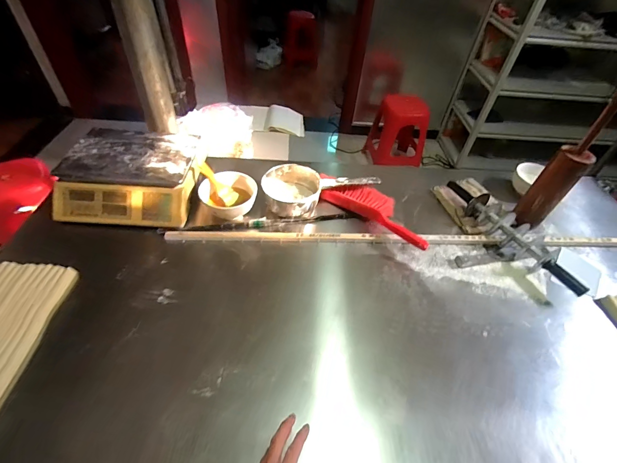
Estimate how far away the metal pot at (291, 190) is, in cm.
92.6
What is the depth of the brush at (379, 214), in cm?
90.5
